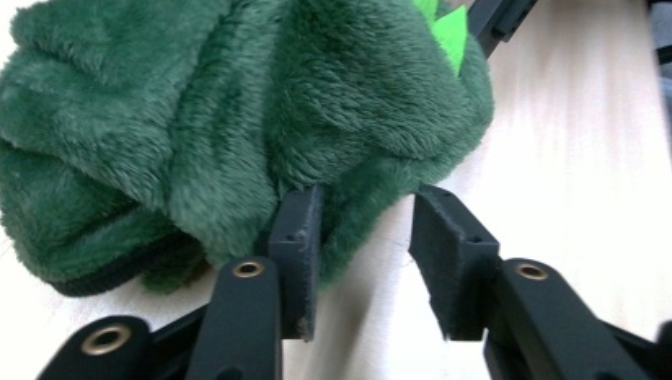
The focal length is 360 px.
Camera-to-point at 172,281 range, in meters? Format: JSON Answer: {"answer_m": 0.13}
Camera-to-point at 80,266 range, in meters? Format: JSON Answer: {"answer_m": 0.10}
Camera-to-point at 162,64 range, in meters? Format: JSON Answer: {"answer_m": 0.09}
